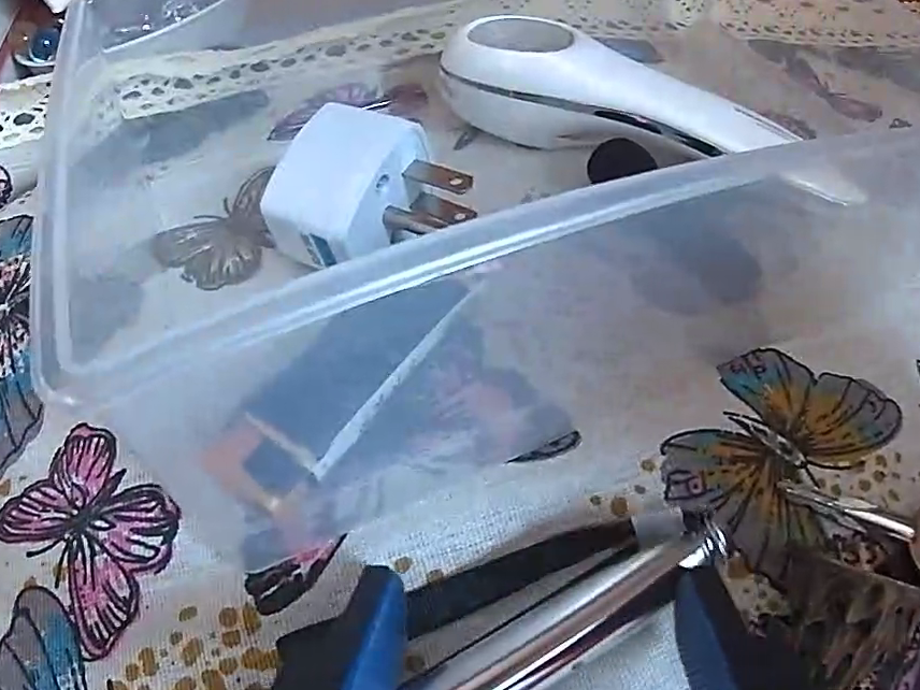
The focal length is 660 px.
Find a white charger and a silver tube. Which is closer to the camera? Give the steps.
White charger: pixel (355, 181), depth ≈ 14.1 cm
Silver tube: pixel (503, 671), depth ≈ 11.3 cm
Depths: 11.3 < 14.1
Closer: silver tube
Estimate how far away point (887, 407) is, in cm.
16.7
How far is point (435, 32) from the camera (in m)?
0.23
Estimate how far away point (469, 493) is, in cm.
13.8
